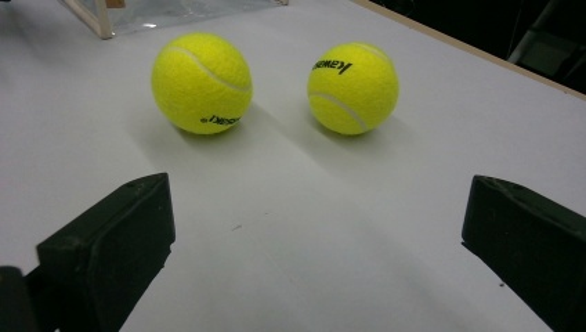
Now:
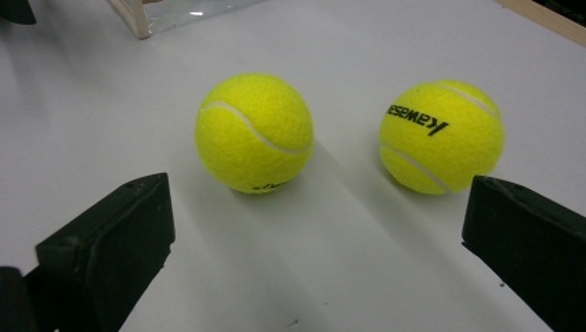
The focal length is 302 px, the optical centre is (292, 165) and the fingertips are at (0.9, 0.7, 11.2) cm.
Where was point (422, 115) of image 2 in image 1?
[333, 61]
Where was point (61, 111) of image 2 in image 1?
[25, 85]
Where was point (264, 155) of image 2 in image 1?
[209, 84]
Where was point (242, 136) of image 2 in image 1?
[190, 68]
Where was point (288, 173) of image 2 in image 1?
[230, 107]
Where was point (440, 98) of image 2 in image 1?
[345, 49]
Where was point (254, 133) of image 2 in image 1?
[200, 66]
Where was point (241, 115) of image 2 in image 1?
[189, 53]
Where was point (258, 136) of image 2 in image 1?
[203, 69]
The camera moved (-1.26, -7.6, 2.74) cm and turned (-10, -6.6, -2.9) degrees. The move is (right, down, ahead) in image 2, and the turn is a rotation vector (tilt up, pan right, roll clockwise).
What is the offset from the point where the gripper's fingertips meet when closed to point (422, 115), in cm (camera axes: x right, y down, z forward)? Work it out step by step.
Match in image 1: (333, 61)
Lens distortion: small
Without the rotation = (333, 61) rotated by (10, 6.6, 2.9) degrees = (381, -3)
Shift in y = -3 - 115 = -118 px
Pixels from centre = -3 - 165 = -168 px
Depth = (focal length * move down - pixels from centre * move ahead) / shift = (302 * (-7.6) - (-168) * 2.74) / (-118) = (-2295.2 - (-460.32)) / (-118) = -1834.88 / (-118) = 15.5 cm
Right of the camera = (x - centre x) * depth / focal length = (422 - 292) * 15.5 / 302 = 6.7 cm
Down from the camera = (y - centre y) * depth / focal length = (115 - 165) * 15.5 / 302 = -2.6 cm
From the fingertips = (right, down, depth) - fingertips = (6.7, -2.6, 15.5) - (0.9, 0.7, 11.2) = (5.8, -3.3, 4.3) cm
Between the fingers? no
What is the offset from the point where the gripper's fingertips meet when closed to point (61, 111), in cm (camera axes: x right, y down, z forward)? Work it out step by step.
Match in image 1: (25, 85)
Lens distortion: small
Without the rotation = (25, 85) rotated by (10, 6.6, 2.9) degrees = (72, 23)
Shift in y = 23 - 111 = -88 px
Pixels from centre = 23 - 165 = -142 px
Depth = (focal length * move down - pixels from centre * move ahead) / shift = (302 * (-7.6) - (-142) * 2.74) / (-88) = (-2295.2 - (-389.08)) / (-88) = -1906.12 / (-88) = 21.7 cm
Right of the camera ≈ -16.8 cm
Down from the camera ≈ -3.9 cm
From the fingertips = (right, down, depth) - fingertips = (-16.8, -3.9, 21.7) - (0.9, 0.7, 11.2) = (-17.7, -4.6, 10.5) cm
Between the fingers? no
